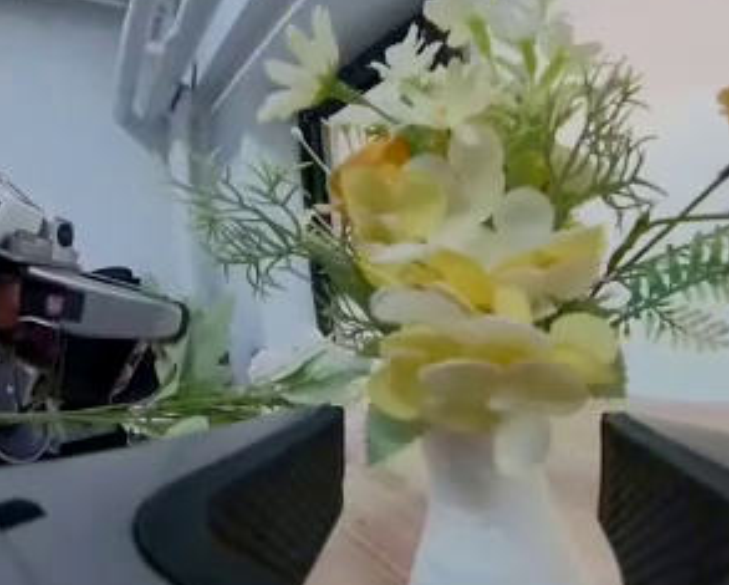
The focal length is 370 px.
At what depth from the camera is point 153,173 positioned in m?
2.27

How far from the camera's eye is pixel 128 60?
1.51m

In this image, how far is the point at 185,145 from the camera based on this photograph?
2.00m

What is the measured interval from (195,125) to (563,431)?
2326 millimetres

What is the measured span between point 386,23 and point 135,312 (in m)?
1.30

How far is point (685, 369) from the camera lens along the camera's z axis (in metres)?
0.66

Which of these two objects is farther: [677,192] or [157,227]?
[157,227]

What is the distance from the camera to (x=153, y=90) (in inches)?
71.07

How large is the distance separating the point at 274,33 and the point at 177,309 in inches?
59.53

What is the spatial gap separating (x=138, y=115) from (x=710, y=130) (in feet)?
9.19

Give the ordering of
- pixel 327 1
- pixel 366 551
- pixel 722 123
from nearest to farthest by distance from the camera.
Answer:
pixel 366 551 → pixel 722 123 → pixel 327 1

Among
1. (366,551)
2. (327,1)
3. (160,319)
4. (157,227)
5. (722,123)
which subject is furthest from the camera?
(157,227)

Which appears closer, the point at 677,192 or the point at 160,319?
the point at 160,319

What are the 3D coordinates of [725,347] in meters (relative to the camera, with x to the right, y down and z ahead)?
(0.754, 0.150, 0.576)

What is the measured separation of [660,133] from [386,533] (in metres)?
0.89

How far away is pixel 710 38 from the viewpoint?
456 mm

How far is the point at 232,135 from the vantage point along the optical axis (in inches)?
72.65

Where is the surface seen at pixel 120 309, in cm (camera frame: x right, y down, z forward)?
(-15.8, 1.4, 23.6)

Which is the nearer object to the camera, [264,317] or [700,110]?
[700,110]

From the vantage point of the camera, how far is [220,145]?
200.2 cm

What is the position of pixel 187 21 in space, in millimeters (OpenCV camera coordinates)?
(-774, -1047, 1276)

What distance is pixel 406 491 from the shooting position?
39.8cm

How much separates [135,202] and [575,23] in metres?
2.49
